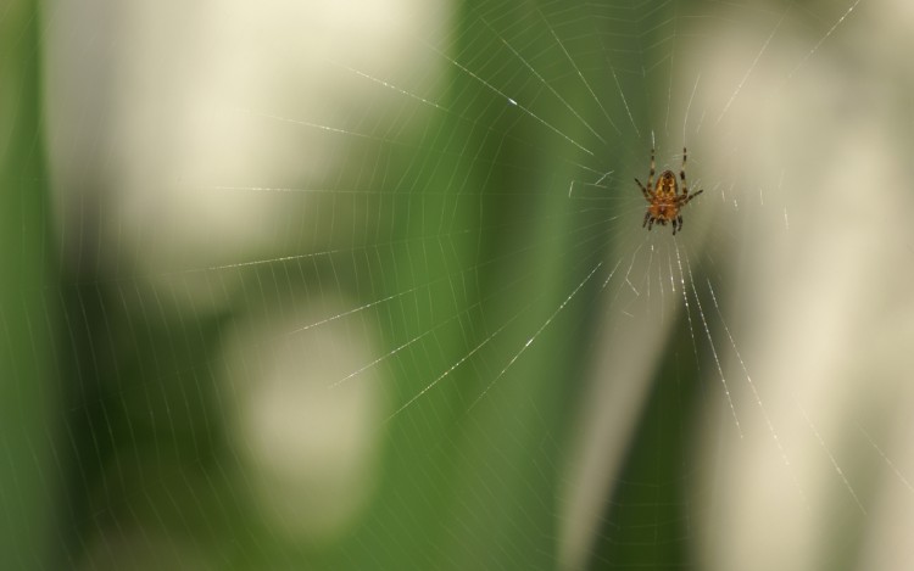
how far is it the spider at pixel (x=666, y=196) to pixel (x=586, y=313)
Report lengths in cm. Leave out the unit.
7.7

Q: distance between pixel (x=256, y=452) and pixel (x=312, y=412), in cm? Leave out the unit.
0.9

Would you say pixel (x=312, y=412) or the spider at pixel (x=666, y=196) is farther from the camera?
spider at pixel (x=666, y=196)

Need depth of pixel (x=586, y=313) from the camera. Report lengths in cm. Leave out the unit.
14.2

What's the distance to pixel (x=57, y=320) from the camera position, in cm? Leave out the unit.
13.2

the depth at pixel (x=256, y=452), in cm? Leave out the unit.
13.7

